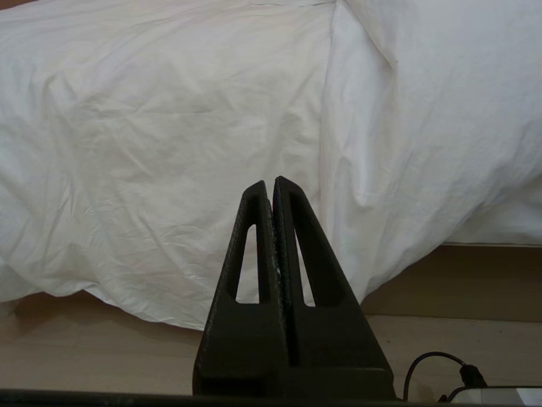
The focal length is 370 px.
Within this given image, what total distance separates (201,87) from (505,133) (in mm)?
362

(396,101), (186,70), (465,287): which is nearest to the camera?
(396,101)

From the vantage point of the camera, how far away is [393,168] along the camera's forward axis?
1.412ft

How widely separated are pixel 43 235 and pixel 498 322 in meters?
0.90

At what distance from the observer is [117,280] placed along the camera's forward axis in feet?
1.96

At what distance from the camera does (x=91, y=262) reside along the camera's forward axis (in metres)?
0.57

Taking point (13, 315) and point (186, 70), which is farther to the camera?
point (13, 315)

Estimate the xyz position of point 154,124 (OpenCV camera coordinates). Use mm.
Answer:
(-162, -109, 499)

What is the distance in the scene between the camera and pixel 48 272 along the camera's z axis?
57.5 centimetres

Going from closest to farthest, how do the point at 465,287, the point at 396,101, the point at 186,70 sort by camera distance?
1. the point at 396,101
2. the point at 186,70
3. the point at 465,287

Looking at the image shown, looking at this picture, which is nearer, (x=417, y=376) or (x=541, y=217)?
(x=541, y=217)

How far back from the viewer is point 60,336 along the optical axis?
2.665 feet

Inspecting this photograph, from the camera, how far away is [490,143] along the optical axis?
0.42 m

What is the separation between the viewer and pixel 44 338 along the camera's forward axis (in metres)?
0.81

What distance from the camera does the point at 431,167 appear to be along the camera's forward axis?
0.43 m

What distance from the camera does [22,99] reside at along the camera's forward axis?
0.49 metres

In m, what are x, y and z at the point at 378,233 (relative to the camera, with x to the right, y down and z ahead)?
(0.128, 0.036, 0.454)

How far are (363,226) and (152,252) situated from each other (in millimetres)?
310

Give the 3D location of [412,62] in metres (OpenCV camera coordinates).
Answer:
(0.157, -0.157, 0.425)

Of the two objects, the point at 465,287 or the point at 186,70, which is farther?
the point at 465,287

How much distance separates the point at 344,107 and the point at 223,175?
0.18 metres

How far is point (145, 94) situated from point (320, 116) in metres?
0.24

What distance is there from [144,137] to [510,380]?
798 millimetres
